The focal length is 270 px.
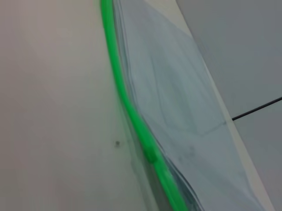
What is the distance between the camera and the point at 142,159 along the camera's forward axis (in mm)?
215

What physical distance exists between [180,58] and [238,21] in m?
0.15

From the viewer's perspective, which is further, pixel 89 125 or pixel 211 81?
pixel 211 81

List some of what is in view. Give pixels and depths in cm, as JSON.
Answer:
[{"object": "green strip", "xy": [132, 110], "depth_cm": 23.4}]

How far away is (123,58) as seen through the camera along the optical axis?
0.26 metres

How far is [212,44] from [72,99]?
0.37 metres

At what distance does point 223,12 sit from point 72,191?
1.389 ft

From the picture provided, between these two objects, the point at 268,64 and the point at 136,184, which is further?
the point at 268,64

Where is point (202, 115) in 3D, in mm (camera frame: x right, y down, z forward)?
(79, 13, 359)

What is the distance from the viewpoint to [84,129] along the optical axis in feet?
0.59

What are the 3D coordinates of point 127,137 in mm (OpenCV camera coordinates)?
(-13, 25, 212)

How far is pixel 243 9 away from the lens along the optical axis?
0.45 metres

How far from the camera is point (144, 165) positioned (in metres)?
0.21

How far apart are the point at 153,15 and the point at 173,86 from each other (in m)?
0.12

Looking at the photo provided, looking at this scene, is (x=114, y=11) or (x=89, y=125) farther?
(x=114, y=11)

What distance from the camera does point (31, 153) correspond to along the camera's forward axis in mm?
147

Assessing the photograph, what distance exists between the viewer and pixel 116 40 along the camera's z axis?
266 millimetres

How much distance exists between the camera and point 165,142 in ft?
0.83
